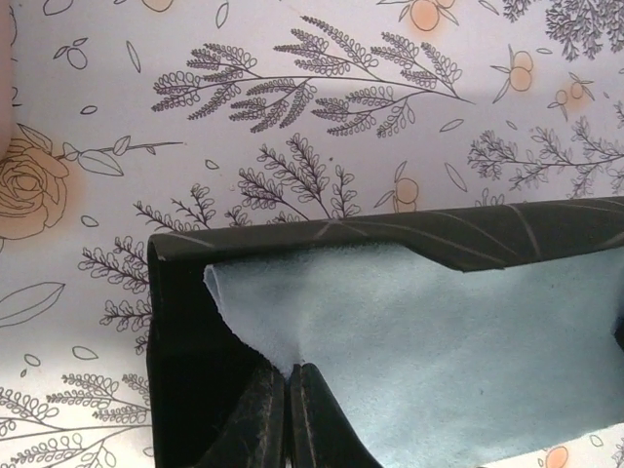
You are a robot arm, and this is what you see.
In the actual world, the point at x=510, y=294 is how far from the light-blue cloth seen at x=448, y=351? 2.5 cm
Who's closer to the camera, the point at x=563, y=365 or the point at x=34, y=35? The point at x=34, y=35
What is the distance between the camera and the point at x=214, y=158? 12.3 cm
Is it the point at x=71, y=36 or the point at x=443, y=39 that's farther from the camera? The point at x=443, y=39
